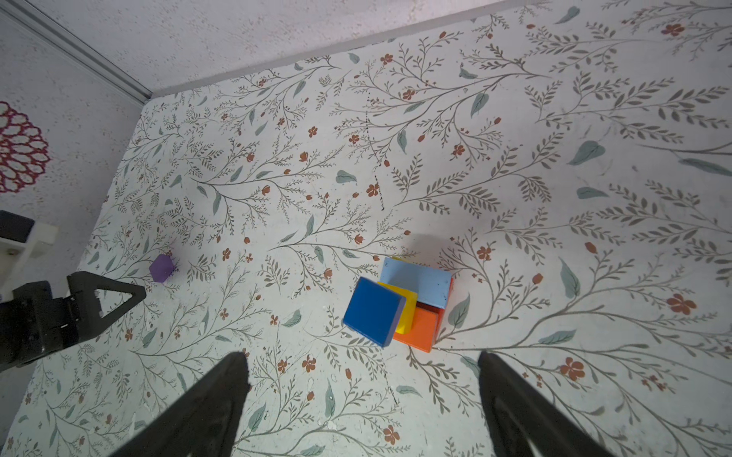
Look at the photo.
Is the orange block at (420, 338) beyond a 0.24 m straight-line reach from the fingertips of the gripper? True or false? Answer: false
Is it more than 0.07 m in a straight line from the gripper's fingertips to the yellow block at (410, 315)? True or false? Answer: true
